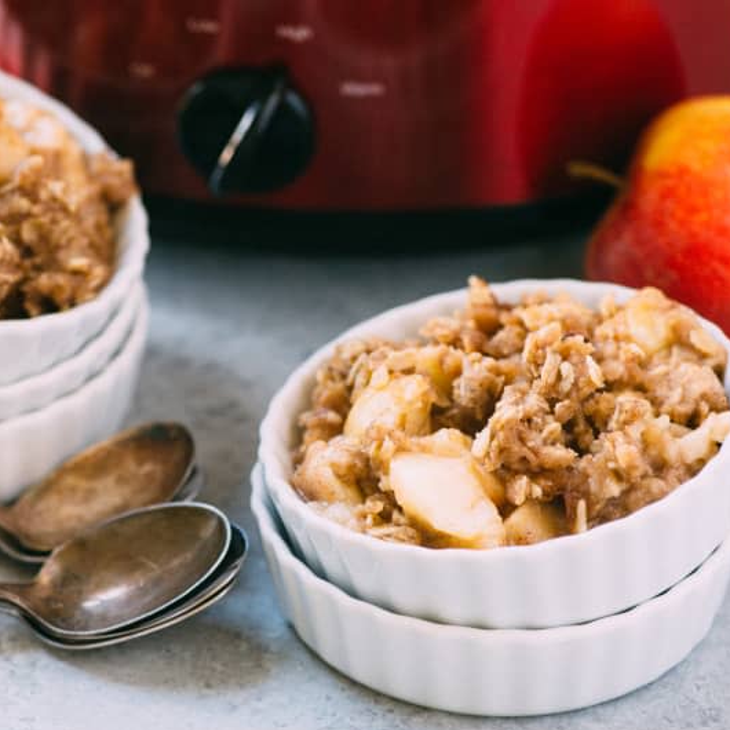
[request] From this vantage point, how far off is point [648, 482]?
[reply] About 543 millimeters
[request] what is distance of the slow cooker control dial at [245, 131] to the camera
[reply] About 653 millimeters
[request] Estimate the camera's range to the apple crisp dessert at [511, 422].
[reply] About 544 millimeters
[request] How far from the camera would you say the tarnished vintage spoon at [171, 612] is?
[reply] About 571 millimeters
